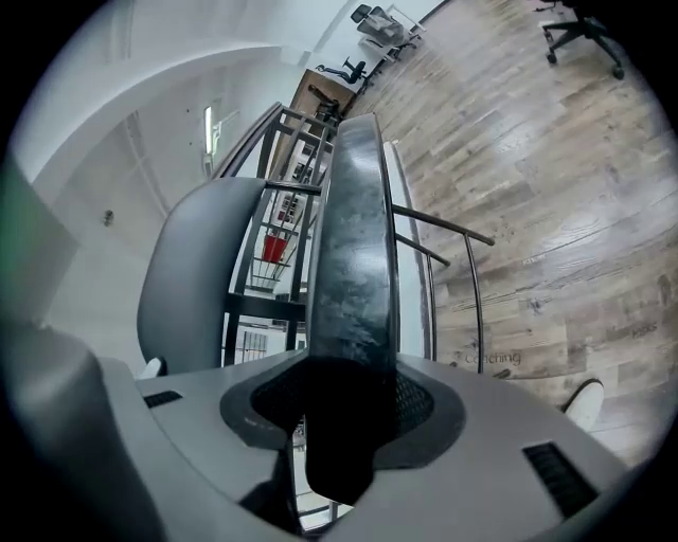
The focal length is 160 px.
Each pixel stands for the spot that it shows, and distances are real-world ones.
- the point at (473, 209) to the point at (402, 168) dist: 66.3 centimetres
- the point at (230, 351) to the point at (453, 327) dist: 76.7 centimetres
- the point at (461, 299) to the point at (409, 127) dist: 140.8 centimetres
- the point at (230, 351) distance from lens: 36.2 centimetres
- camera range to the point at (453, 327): 53.6 centimetres
